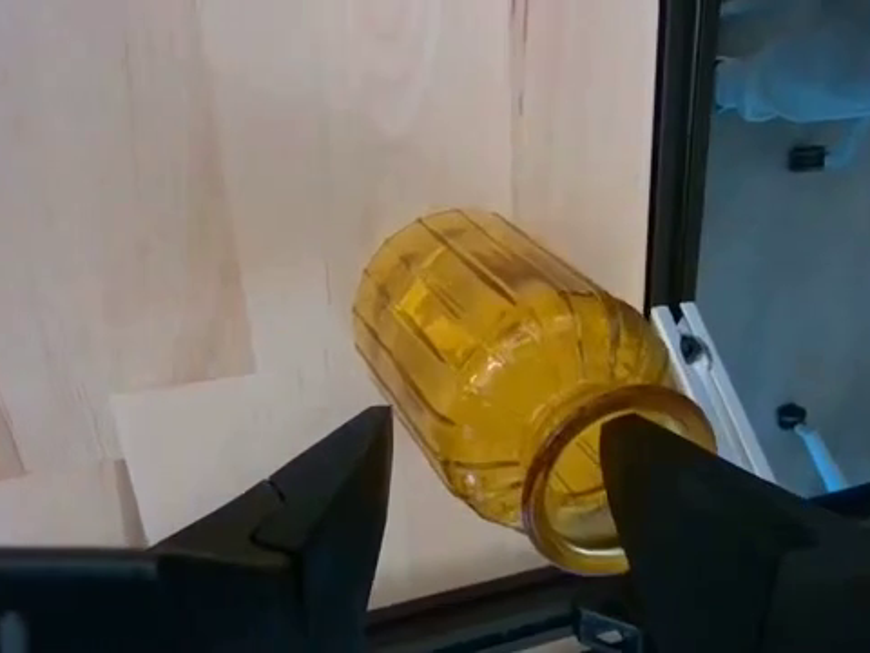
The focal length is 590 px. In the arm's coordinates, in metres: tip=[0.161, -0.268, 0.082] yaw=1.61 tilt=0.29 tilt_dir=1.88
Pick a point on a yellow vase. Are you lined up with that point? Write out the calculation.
Yellow vase: pixel (513, 356)
Spot straight below the gripper: (505, 433)
Gap right in the image ≈ 0.002 m
Gap up in the image ≈ 0.014 m
Image right, in the arm's axes = (cos(yaw), sin(yaw)) = (cos(1.61), sin(1.61)) = (-0.039, 0.999)
Image up, in the arm's axes = (-sin(yaw), cos(yaw)) = (-0.999, -0.039)
Move = gap right * image right + gap up * image up = 0.002 * (-0.039, 0.999) + 0.014 * (-0.999, -0.039) = (-0.014, 0.001) m
New position = tip + move = (0.161, -0.268) + (-0.014, 0.001) = (0.147, -0.267) m
Distance to move = sqrt((-0.014)^2 + 0.001^2) = 0.014 m
Lined up (within 0.02 m)? 0.014 < 0.02, so yes
